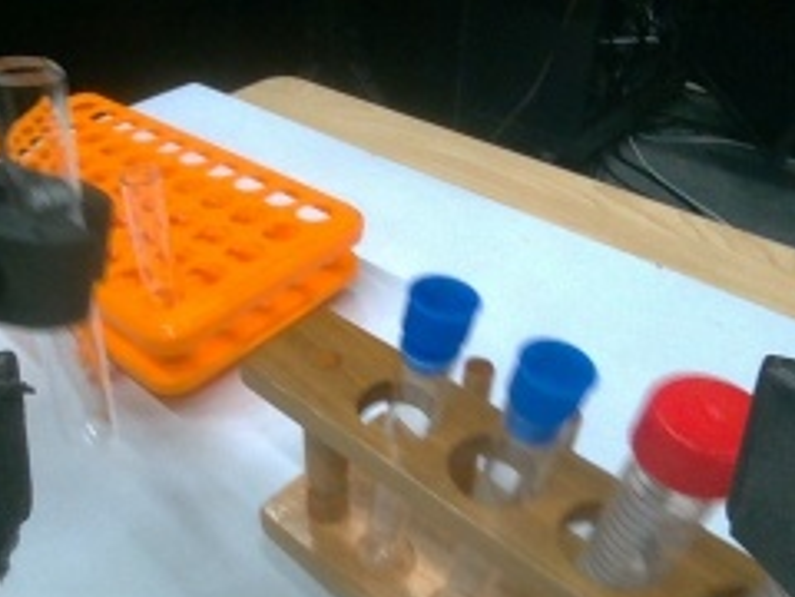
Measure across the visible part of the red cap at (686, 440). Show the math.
True size ≈ 2.0 cm
Opposite edges: (675, 488), (701, 379)
Size in the image = sqrt((701 - 675)^2 + (488 - 379)^2) = 112 px
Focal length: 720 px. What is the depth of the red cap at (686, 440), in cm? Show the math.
Depth = focal length * true size / size in the image = 720 * 2.0 / 112 = 12.9 cm
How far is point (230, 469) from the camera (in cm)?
28.5
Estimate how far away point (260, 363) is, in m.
0.20
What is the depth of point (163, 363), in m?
0.30
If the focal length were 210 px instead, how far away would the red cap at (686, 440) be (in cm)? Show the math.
Depth = focal length * true size / size in the image = 210 * 2.0 / 112 = 3.8 cm
